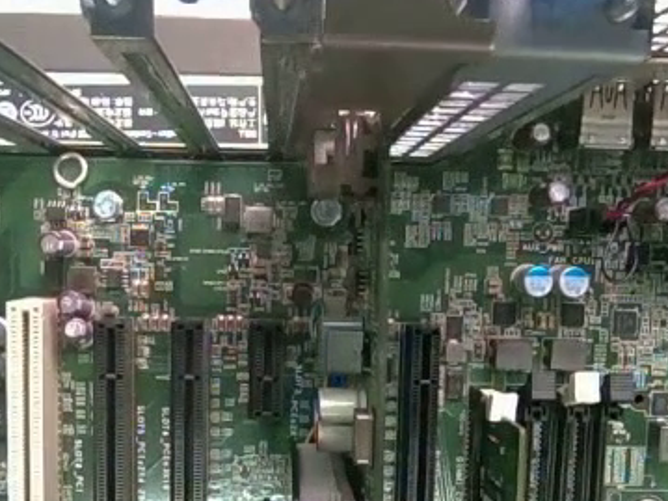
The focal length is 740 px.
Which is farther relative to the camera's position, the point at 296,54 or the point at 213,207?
the point at 213,207

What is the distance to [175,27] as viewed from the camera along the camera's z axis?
9.3 cm

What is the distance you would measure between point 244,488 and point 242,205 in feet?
0.253

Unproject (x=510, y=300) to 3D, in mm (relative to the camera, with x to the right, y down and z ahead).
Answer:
(48, 14, 203)

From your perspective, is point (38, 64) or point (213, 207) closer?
point (38, 64)

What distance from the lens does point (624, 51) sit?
0.303 feet

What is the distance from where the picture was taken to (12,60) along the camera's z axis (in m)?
0.102

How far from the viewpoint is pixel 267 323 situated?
195 millimetres

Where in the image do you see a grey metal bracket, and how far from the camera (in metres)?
(341, 135), 0.161 metres

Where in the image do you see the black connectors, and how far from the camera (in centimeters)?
[187,433], 19.4 centimeters

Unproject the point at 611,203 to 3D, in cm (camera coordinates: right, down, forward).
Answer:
(7.5, -1.2, 20.4)

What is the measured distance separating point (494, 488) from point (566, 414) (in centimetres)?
2.9

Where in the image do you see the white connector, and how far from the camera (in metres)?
(36, 453), 0.182 metres

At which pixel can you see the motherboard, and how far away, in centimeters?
[257,414], 19.4 centimeters

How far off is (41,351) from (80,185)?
0.148 feet

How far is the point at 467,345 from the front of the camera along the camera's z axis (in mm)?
202

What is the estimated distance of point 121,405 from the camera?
19.2 centimetres

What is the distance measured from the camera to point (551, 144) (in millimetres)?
199

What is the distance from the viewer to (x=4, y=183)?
0.629 ft

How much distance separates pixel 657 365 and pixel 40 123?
0.561 ft
